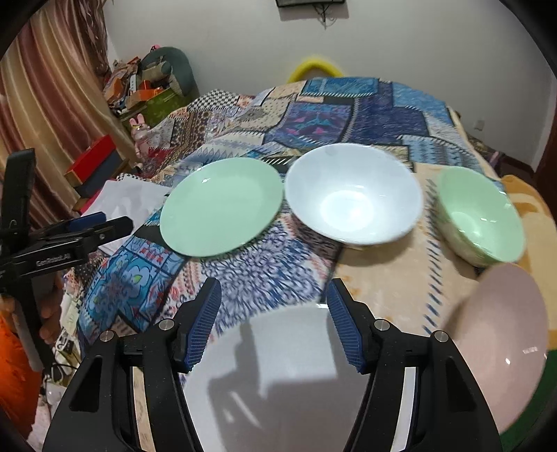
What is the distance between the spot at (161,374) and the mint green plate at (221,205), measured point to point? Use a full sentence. Measured in 3D, the distance from the spot at (161,374) to the mint green plate at (221,205) is 10.8 inches.
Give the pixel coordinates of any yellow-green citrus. I can't spot any yellow-green citrus.
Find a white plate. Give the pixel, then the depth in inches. (289,376), 5.5 inches
